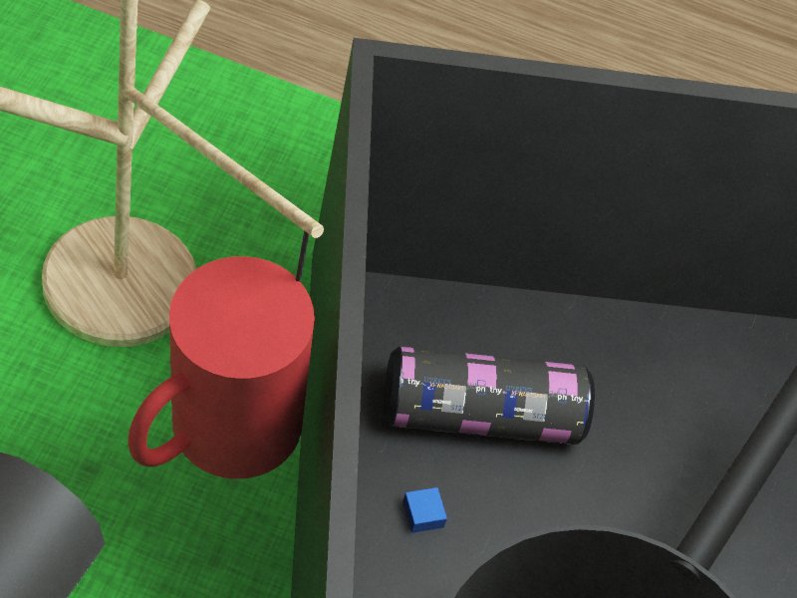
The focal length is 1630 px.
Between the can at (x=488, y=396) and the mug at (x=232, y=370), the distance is 26.3 cm.
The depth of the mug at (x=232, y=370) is 84.1 cm.
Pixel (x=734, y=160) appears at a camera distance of 105.8 cm.
